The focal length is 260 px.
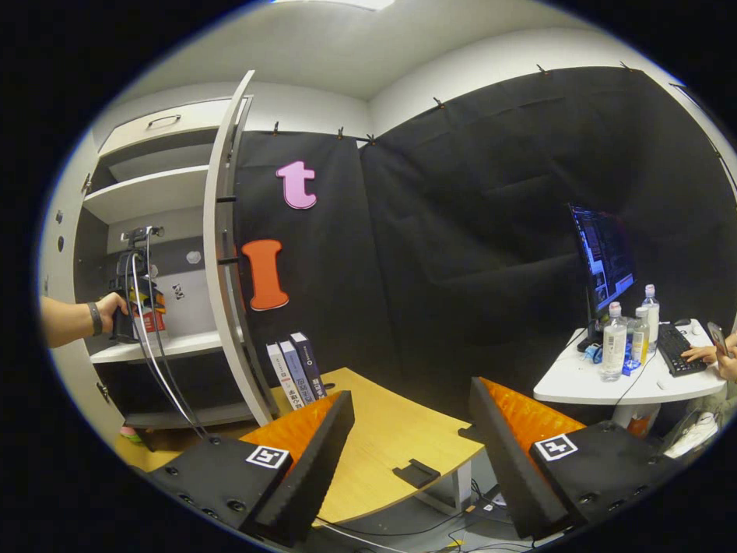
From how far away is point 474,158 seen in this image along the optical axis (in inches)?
31.45

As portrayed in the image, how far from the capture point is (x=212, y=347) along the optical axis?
0.471 metres

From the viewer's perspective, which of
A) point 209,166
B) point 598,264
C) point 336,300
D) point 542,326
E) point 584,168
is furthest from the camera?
point 336,300

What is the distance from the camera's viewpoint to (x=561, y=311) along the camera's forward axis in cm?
62.2

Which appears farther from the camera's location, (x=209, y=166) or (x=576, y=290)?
(x=576, y=290)

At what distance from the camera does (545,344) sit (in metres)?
0.670

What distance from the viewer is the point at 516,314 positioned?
29.52 inches

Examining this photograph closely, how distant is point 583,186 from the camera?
505mm

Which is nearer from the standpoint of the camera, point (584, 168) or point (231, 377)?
point (584, 168)

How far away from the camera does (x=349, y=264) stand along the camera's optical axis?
1.146 metres

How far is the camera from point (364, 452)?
19.75 inches

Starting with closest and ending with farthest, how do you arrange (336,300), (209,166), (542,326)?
(209,166)
(542,326)
(336,300)

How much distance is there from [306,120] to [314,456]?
6.696 ft

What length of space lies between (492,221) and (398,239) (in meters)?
0.464

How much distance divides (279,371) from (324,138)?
124.0 centimetres

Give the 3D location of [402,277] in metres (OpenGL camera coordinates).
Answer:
(0.159, -0.006, -1.151)

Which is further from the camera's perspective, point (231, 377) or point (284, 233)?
point (284, 233)

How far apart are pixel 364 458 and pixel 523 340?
68.5 centimetres

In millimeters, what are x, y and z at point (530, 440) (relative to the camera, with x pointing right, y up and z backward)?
(60, -74, -61)

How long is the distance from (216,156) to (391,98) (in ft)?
6.751

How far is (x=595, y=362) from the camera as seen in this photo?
1.206 feet

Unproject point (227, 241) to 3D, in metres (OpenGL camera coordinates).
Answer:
(-0.284, 0.080, -0.438)

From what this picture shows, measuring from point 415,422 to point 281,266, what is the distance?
815 millimetres
